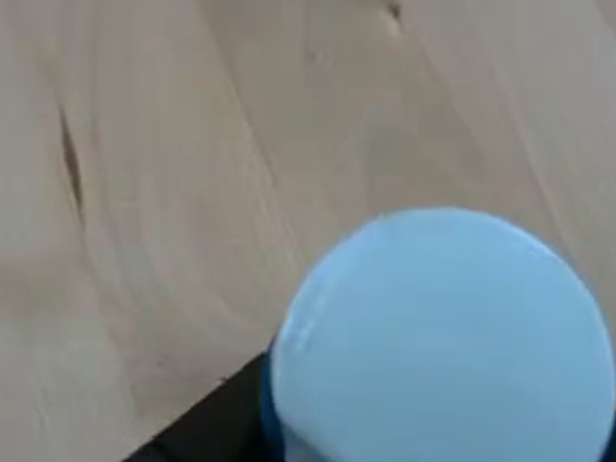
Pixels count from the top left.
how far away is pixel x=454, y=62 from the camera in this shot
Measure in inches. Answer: 7.1 in from the camera.
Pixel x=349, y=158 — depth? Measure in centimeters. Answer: Close to 17.0 cm.
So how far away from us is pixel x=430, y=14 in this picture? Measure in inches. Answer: I'd estimate 7.3 in.
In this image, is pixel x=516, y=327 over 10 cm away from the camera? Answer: No
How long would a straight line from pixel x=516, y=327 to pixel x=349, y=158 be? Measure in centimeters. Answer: 12.1 cm
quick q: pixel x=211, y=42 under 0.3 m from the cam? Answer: Yes
